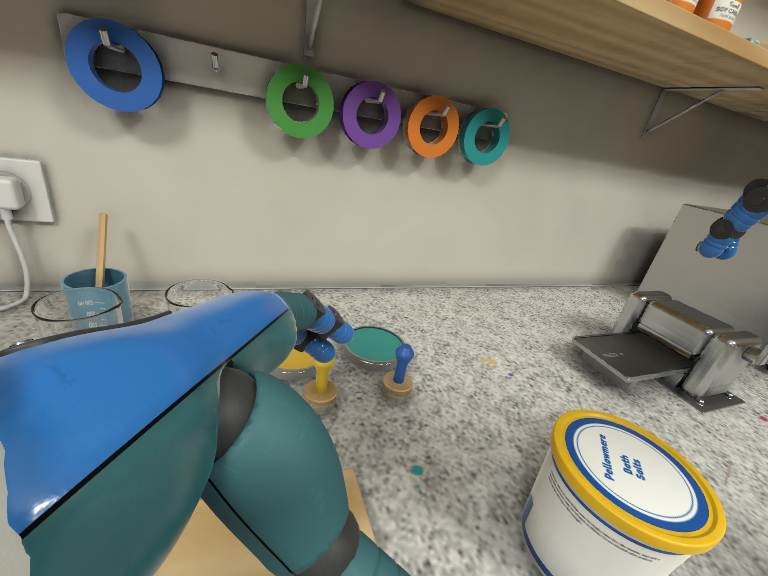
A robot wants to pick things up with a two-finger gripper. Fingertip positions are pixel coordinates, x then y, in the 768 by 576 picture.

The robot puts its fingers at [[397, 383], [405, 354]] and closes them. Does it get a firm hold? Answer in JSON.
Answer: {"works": true}

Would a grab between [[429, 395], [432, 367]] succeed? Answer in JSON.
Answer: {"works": false, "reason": "misses"}

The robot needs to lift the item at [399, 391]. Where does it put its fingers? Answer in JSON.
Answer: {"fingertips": [[384, 363], [419, 372]]}

